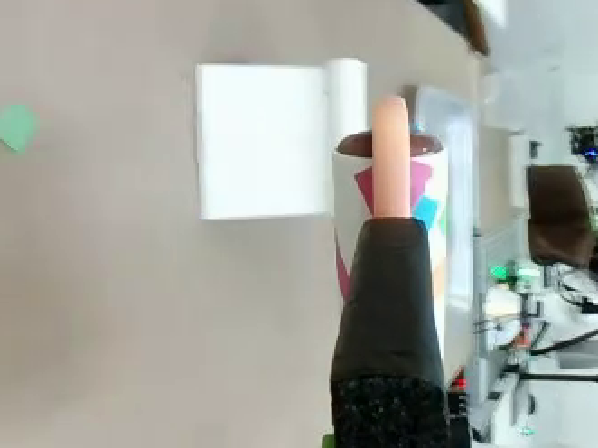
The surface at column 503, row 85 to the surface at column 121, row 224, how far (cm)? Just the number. 215.4
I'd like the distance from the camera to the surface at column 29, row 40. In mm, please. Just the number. 293
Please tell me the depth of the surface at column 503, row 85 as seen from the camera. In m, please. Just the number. 2.277
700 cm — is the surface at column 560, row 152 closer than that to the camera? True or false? True.
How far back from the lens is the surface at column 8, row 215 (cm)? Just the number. 28.6
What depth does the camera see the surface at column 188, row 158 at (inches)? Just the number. 16.3
